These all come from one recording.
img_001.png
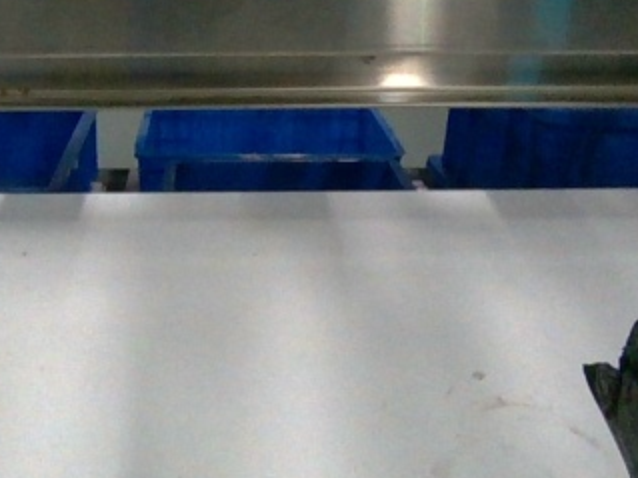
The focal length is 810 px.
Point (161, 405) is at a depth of 15.1 inches.
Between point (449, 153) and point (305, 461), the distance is 30.7 inches.
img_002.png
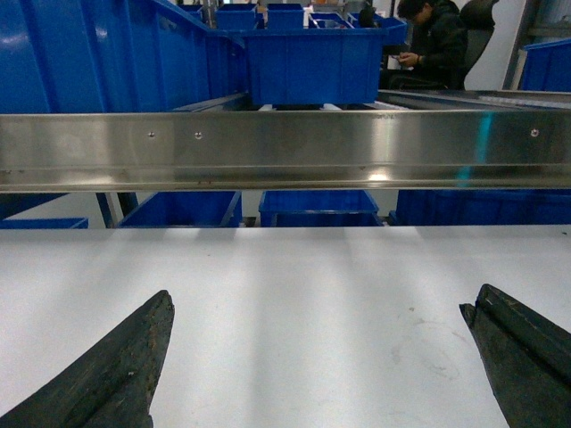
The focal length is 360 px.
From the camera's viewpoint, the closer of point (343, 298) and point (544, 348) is point (544, 348).
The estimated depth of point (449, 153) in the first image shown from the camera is 43.1 inches.
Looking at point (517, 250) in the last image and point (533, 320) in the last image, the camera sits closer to point (533, 320) in the last image.
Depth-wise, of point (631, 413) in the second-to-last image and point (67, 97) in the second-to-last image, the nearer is point (631, 413) in the second-to-last image.
